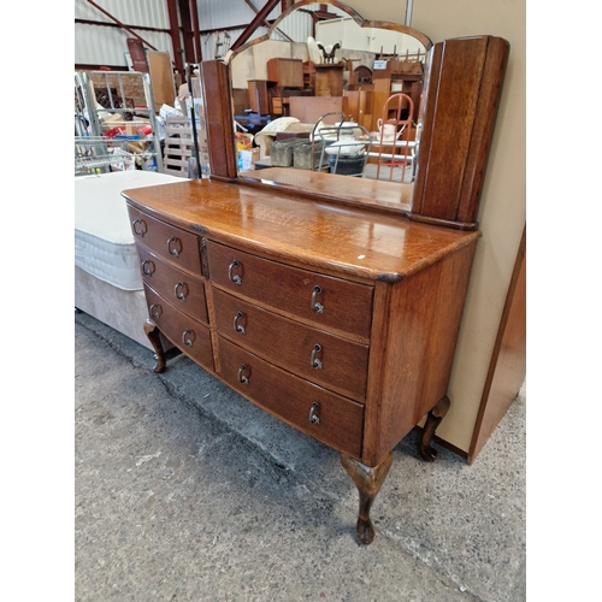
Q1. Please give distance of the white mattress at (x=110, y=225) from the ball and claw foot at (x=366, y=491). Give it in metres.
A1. Roughly 1.64 meters.

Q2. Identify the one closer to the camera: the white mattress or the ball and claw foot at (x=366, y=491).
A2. The ball and claw foot.

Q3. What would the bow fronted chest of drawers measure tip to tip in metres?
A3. Roughly 1.09 meters.

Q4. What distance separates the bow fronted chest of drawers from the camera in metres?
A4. Roughly 1.39 meters.

